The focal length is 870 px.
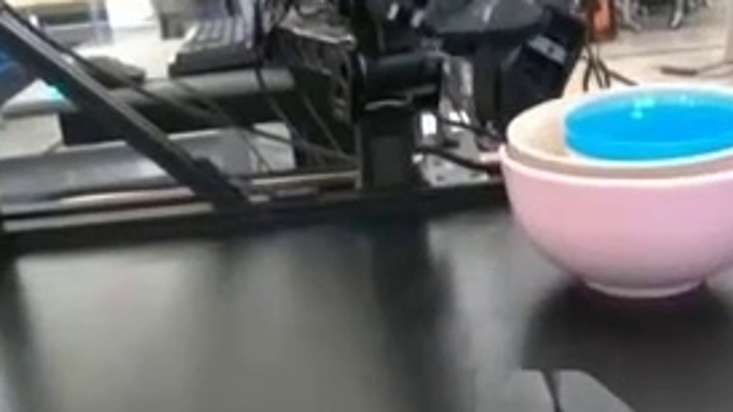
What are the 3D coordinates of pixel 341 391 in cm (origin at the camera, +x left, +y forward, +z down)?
(1.3, 47.6, 10.3)

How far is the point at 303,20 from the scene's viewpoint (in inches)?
32.62

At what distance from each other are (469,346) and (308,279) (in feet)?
0.55

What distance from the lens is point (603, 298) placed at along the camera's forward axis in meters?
0.56

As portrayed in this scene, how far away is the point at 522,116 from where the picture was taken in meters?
0.58

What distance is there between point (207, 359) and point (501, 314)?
185 mm

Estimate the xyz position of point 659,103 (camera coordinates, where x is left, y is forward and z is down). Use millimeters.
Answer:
(-200, 581, -70)

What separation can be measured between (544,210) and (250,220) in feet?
1.07

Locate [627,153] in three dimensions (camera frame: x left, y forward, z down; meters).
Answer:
(-0.177, 0.576, -0.035)

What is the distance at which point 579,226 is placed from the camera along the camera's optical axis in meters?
0.50

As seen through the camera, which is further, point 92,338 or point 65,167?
point 65,167

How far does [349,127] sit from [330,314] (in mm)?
257

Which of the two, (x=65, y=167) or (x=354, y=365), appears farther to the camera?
(x=65, y=167)

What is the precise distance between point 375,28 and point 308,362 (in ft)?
1.03

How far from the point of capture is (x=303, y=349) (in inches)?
20.93

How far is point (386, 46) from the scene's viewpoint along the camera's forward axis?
721 mm

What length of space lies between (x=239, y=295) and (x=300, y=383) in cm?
14.5

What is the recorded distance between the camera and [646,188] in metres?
0.47

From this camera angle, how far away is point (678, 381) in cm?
44.7

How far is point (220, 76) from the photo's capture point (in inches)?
42.15
